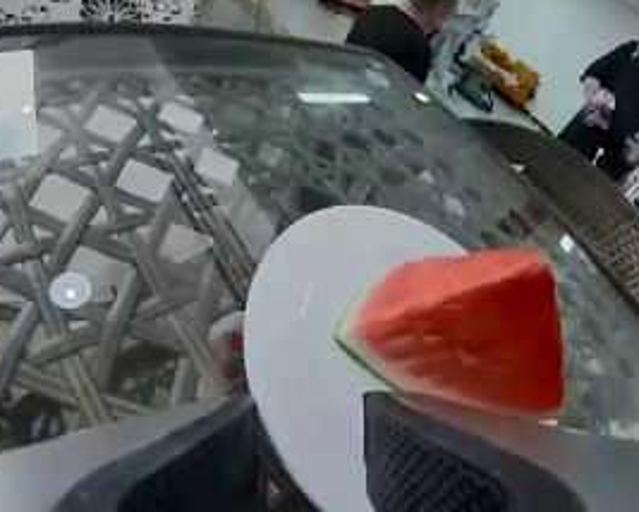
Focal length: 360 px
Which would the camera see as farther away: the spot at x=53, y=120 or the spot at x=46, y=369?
the spot at x=53, y=120
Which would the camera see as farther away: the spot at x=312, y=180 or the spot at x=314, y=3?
the spot at x=314, y=3
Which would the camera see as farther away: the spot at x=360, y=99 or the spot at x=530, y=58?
the spot at x=530, y=58
